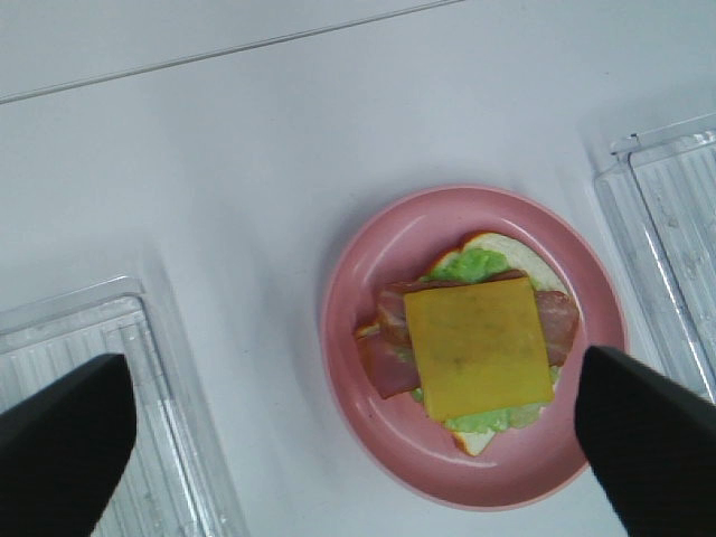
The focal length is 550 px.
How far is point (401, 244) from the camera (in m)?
0.385
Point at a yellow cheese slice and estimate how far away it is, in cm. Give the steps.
Pixel: (476, 335)
Opposite edges: (415, 358), (543, 335)
Size in the image = √((543 - 415)² + (358 - 335)²) = 130 px
Real size ≈ 8.6 cm
Distance from the camera = focal length × real size / size in the image = 550 × 8.6 / 130 = 36.4 cm
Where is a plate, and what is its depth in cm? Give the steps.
Pixel: (528, 463)
Opposite edges: (419, 491), (515, 195)
Size in the image = √((515 - 419)² + (491 - 195)²) = 311 px
Real size ≈ 20.2 cm
Distance from the camera = focal length × real size / size in the image = 550 × 20.2 / 311 = 35.7 cm
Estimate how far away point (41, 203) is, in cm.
36.2
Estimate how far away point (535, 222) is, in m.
0.387
